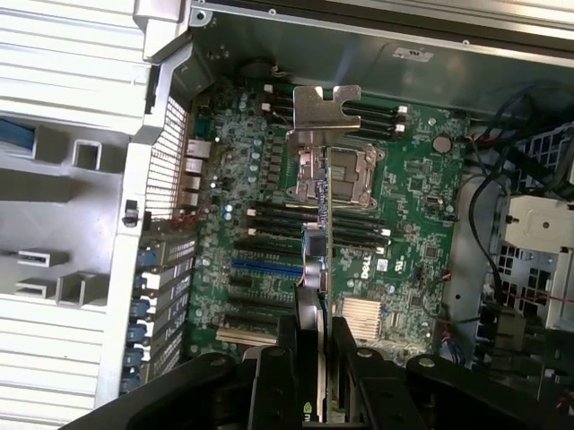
does point (457, 37) sit further than 160 mm away from the lens
Return a boolean.
true
Estimate depth: point (320, 19). (Unit: mm) Number only.
245
Which is closer to the camera if you compare point (132, 167) and point (324, 363)?
point (324, 363)
Point (542, 214) — depth? (Unit: mm) Number only.
318
Is point (141, 176) nearer than 100 mm to the camera or not? Return a boolean.
false
Where along the depth axis is point (187, 18), counting from the camera? (Unit: mm) Number only.
245
